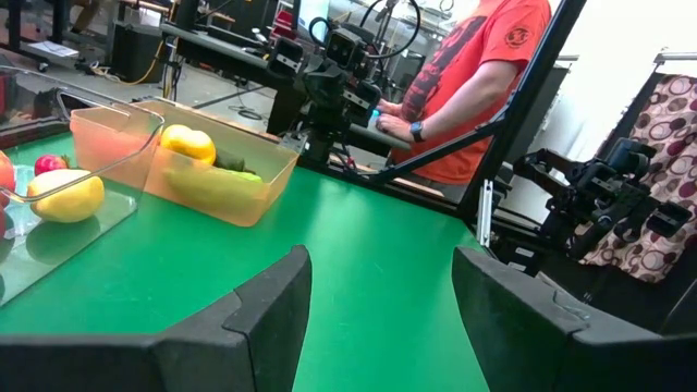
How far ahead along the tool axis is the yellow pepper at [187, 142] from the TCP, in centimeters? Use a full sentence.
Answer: The axial distance from the jaws to the yellow pepper at [187, 142] is 37.3 cm.
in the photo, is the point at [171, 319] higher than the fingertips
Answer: No.
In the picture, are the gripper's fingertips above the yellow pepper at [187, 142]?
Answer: No.
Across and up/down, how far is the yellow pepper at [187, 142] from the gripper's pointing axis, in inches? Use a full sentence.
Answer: Aligning the claw with the yellow pepper at [187, 142] in gripper coordinates takes 9.1 in to the left and 1.3 in down.
